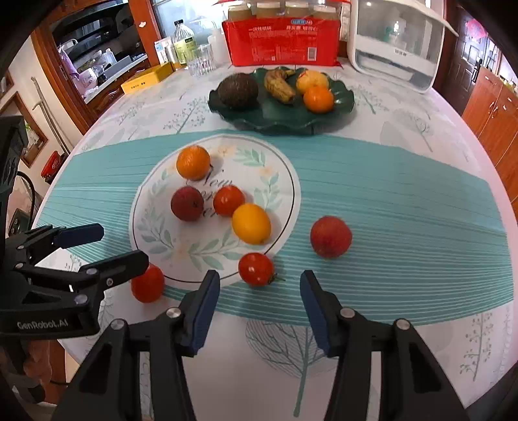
Between the dark avocado at (238, 91) and the small red tomato at (229, 198), the distance is 175 millimetres.
The real width of the lemon at (251, 221) is roughly 36 millimetres.
As far as I can tell, the small red tomato at (229, 198) is 177 millimetres from the camera.
Measured from the camera, the lemon at (251, 221) is 158 millimetres away.
